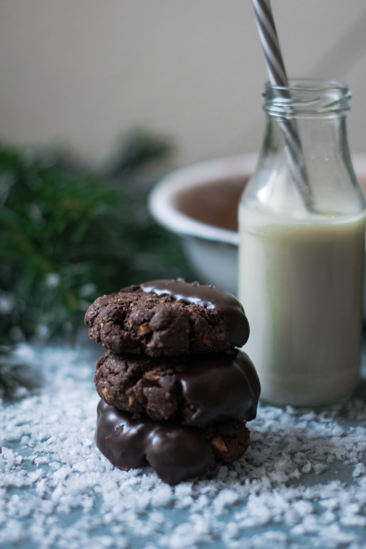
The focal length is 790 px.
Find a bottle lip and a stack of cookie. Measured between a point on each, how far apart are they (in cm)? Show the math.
Bottle lip: at (307, 98), depth ≈ 37.3 cm
Stack of cookie: at (172, 377), depth ≈ 31.9 cm
Difference in the image plane ≈ 14.0 cm
Depth difference = 37.3 − 31.9 = 5.4 cm
Straight-line distance = √(difference in the image plane² + depth difference²) = √(14.0² + 5.4²) = 15.0 cm
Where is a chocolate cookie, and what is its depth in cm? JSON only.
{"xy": [181, 385], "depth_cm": 31.9}
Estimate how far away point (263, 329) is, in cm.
38.6
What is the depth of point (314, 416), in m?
0.38
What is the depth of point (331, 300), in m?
0.38
